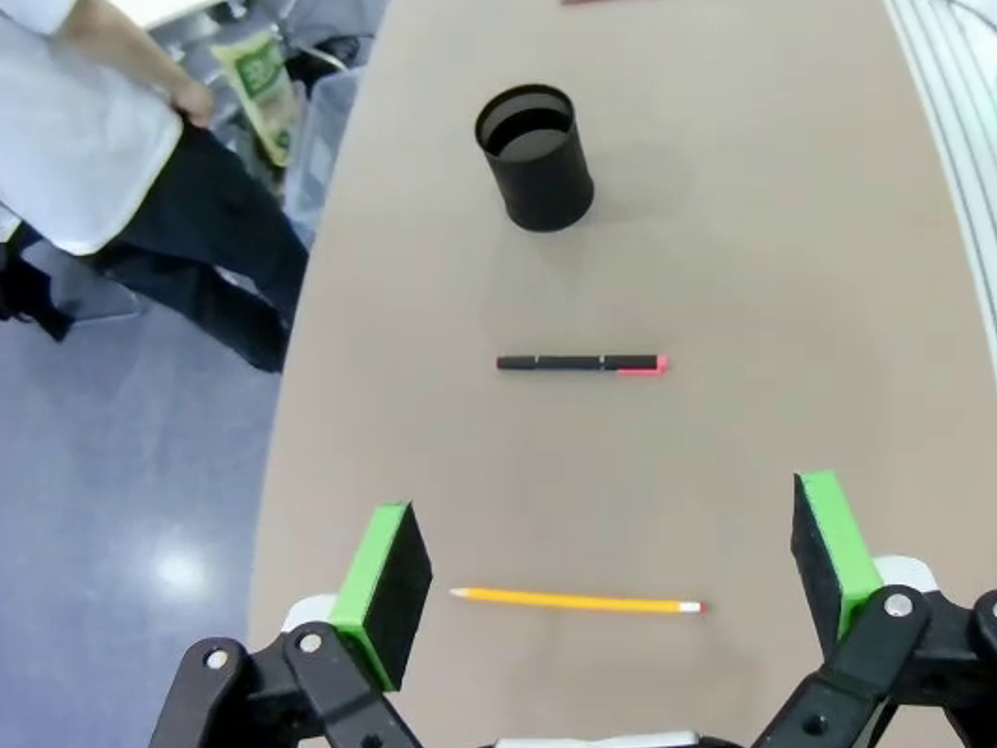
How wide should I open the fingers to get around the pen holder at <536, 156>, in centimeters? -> 7.5
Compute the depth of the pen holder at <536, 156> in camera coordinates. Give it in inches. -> 21.9
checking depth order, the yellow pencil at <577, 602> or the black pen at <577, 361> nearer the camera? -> yellow pencil
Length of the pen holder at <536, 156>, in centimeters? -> 13.0
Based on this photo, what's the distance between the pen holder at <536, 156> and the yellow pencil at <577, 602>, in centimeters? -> 35.2
